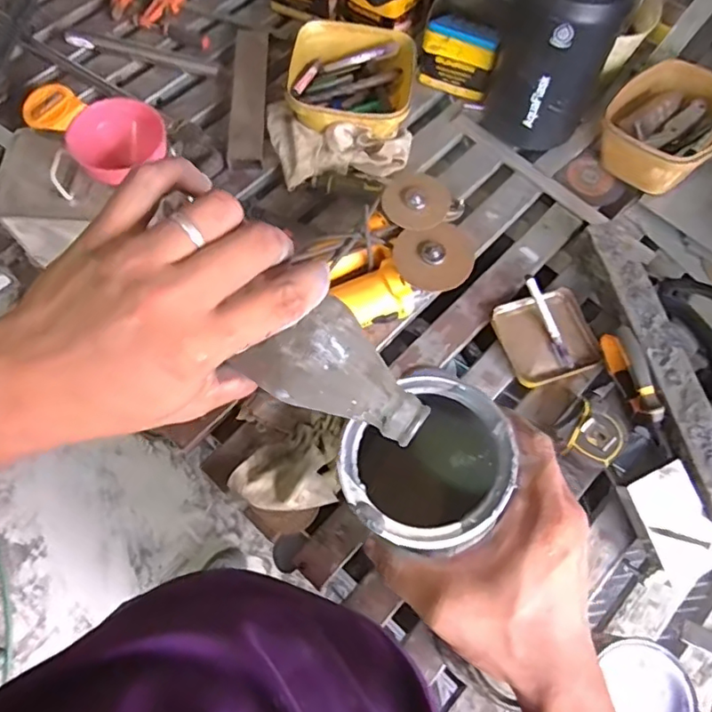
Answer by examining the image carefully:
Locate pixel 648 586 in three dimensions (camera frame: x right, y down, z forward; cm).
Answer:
(32.5, 25.6, 62.8)

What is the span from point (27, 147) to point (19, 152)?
1.0 centimetres

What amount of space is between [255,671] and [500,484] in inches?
7.20

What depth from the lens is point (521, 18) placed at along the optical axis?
2.438ft

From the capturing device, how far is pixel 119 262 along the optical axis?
0.822 feet

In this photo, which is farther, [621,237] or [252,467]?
[621,237]

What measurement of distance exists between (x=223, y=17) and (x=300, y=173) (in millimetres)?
362

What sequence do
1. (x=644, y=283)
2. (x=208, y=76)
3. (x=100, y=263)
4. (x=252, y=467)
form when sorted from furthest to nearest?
(x=208, y=76) → (x=644, y=283) → (x=252, y=467) → (x=100, y=263)

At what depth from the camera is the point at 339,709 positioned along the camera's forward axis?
34.1 centimetres

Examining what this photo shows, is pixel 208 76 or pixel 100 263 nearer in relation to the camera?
pixel 100 263

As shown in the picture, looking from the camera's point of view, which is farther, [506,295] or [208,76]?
[208,76]

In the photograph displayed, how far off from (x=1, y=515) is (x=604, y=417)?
1.48m

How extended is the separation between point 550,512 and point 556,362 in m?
0.46

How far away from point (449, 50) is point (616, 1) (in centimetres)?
23.7

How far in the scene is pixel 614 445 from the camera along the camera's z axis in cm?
65.7

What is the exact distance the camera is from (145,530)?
1.46 meters

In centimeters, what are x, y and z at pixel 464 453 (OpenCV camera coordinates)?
(8.0, 7.2, 41.7)

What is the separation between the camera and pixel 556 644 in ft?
1.01

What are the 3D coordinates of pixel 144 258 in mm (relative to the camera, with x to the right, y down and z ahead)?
(-92, -43, 251)

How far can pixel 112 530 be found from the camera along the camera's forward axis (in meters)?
1.46

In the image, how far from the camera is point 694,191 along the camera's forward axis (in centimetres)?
83.7

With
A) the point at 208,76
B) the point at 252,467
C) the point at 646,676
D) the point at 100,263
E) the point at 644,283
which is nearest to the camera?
the point at 100,263

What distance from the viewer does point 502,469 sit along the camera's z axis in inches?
12.56
